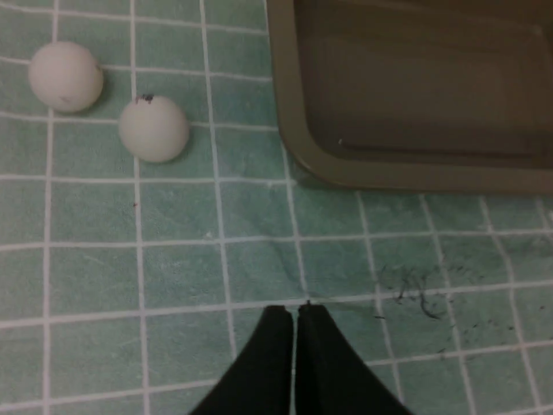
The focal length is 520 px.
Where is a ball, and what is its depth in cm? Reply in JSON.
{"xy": [66, 75], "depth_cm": 28.9}
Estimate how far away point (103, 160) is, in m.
0.31
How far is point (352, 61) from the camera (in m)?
0.39
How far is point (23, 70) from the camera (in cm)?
31.8
